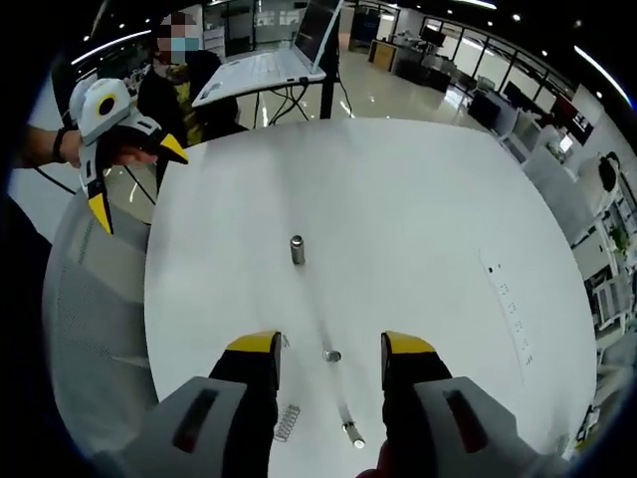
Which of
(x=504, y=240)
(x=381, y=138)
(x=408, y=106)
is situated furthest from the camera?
(x=408, y=106)

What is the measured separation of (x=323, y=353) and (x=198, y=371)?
6.60 inches

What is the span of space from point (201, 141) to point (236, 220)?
0.777m

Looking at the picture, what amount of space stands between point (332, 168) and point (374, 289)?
23.7 cm

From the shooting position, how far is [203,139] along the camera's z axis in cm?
76.7

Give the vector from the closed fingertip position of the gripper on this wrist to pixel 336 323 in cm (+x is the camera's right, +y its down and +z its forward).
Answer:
(0.7, 3.7, 12.3)

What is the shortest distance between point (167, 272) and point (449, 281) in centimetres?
43.9

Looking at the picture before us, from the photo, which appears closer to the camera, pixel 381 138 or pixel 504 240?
pixel 504 240

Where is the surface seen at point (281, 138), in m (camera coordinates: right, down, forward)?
(-0.105, -0.235, 0.425)

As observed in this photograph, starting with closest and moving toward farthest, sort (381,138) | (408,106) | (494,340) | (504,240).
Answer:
(494,340), (504,240), (381,138), (408,106)

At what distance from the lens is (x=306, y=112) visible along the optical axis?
1796mm

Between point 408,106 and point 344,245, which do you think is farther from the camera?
point 408,106

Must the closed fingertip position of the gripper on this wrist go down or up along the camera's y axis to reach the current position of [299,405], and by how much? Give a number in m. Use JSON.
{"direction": "down", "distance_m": 0.129}

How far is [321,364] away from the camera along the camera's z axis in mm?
220

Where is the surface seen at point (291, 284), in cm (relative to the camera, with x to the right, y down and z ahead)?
(-4.8, 5.4, 26.8)

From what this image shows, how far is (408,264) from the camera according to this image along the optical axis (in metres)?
0.297

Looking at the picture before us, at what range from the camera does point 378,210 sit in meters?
0.342

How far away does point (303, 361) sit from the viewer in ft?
0.723

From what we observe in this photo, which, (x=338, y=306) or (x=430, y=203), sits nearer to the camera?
(x=338, y=306)

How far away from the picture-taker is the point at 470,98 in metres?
3.058

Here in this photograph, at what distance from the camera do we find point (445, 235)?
1.084ft

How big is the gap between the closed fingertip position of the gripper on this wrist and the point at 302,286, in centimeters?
14.7

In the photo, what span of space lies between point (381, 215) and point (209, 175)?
1.104 feet

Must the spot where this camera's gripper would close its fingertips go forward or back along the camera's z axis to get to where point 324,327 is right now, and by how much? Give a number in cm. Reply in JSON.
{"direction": "forward", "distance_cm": 11.9}

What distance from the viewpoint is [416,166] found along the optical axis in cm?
41.8

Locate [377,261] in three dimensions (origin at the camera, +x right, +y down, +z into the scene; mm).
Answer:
(72, 26, 295)

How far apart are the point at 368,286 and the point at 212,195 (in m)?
0.304
